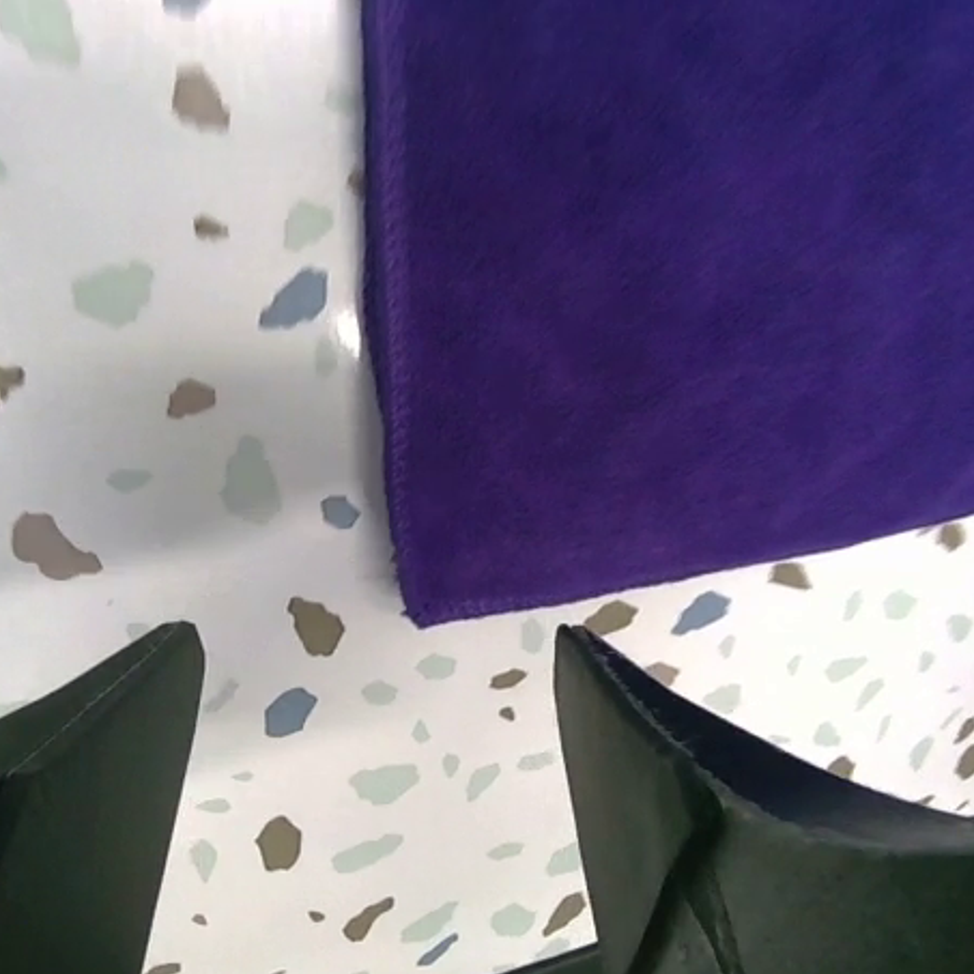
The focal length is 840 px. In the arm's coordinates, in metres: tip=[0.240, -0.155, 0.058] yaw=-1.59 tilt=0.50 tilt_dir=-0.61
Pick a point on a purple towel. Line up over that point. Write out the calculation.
Purple towel: at (729, 278)
Going straight down, the gripper lands at: (319, 520)
Offset right in the picture ~ 0.096 m
Offset up in the picture ~ 0.052 m
Picture right, in the arm's axes = (cos(yaw), sin(yaw)) = (cos(-1.59), sin(-1.59)) = (-0.019, -1.000)
Picture up, in the arm's axes = (-sin(yaw), cos(yaw)) = (1.000, -0.019)
Move = offset right * picture right + offset up * picture up = 0.096 * (-0.019, -1.000) + 0.052 * (1.000, -0.019) = (0.050, -0.097) m
New position = tip + move = (0.240, -0.155) + (0.050, -0.097) = (0.290, -0.252) m
Length of the move = sqrt(0.050**2 + (-0.097)**2) = 0.109 m
Lined up before moving (within 0.02 m)? 0.109 >= 0.02, so no
